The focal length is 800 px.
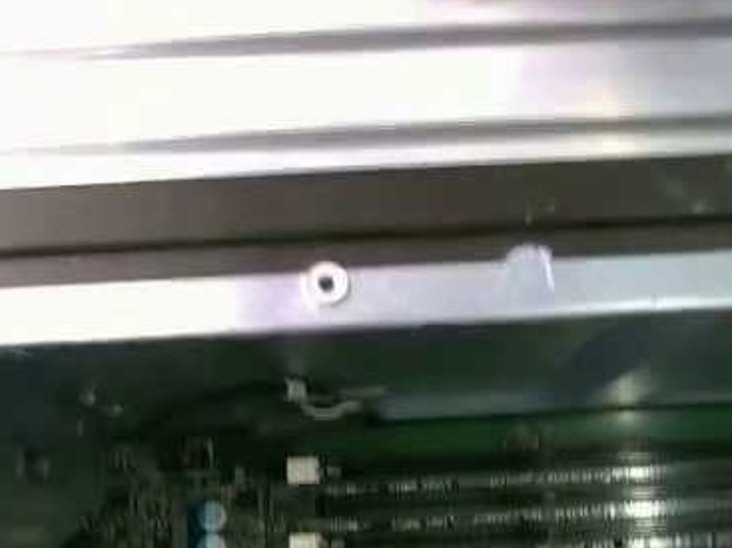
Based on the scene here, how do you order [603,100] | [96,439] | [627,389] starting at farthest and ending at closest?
[603,100]
[627,389]
[96,439]

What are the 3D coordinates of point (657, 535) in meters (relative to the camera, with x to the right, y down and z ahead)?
(0.083, 0.075, 0.224)

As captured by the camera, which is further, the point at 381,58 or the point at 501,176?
the point at 381,58

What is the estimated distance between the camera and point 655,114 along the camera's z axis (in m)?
0.287

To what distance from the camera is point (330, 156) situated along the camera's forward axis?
0.914ft

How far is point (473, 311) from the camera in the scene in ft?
0.291

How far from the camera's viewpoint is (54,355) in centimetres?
9.6

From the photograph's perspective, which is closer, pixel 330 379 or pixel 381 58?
pixel 330 379

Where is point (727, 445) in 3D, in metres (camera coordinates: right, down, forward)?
(0.106, 0.050, 0.233)

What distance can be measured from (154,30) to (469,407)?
178mm

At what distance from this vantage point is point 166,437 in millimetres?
225

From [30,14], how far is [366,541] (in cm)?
22.3

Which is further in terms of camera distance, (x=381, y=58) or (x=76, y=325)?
(x=381, y=58)

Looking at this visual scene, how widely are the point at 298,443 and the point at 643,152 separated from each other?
157 mm

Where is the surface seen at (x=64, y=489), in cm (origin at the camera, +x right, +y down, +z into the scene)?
(-6.3, 4.5, 15.8)

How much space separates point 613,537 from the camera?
8.79 inches

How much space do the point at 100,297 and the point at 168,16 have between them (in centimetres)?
23.1

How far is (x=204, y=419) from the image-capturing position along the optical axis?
0.209m

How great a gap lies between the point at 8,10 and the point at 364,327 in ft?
0.866

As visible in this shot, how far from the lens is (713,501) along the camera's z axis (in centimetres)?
22.7

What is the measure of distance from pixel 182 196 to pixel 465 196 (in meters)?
0.032

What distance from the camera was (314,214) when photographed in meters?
0.090

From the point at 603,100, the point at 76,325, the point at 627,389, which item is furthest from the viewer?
the point at 603,100
